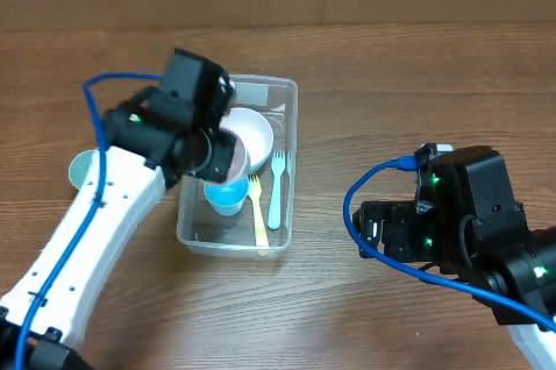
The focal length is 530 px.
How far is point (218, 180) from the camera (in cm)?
67.0
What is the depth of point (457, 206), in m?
0.485
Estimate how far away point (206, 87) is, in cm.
57.0
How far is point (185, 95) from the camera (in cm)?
54.7
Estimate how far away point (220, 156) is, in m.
0.669
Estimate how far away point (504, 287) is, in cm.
42.5
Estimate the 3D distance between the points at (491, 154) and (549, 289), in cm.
12.3
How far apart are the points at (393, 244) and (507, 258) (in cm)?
16.9
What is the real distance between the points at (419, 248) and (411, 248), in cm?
1.9
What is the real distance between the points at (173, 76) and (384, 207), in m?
0.270
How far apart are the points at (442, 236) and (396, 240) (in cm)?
6.5
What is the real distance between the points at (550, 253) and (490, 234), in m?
0.056
